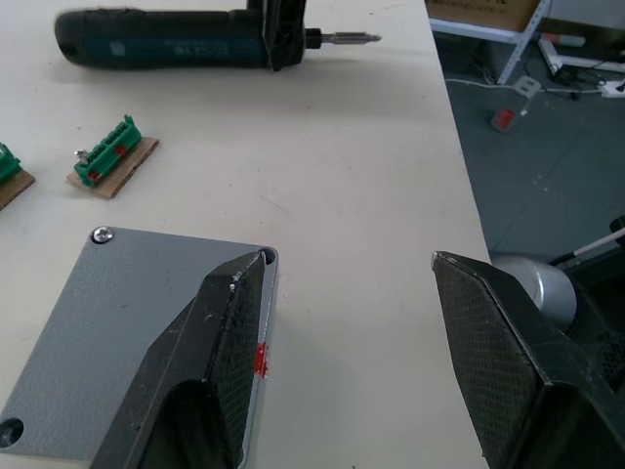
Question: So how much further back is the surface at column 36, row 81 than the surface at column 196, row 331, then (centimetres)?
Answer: 21.4cm

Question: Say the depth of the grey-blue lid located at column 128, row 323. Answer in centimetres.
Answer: 12.6cm

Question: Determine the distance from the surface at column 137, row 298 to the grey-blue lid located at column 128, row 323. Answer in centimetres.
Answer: 0.9cm

